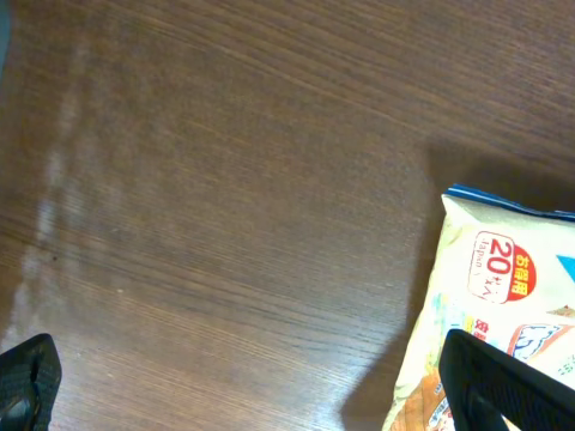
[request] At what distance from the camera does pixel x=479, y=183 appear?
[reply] 26.1 cm
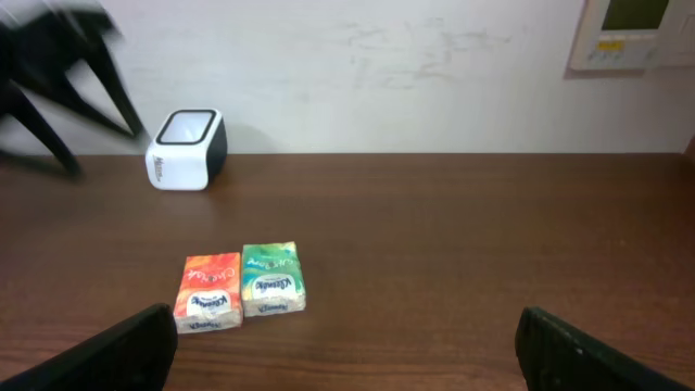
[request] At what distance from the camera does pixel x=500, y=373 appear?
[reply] 26.2 cm
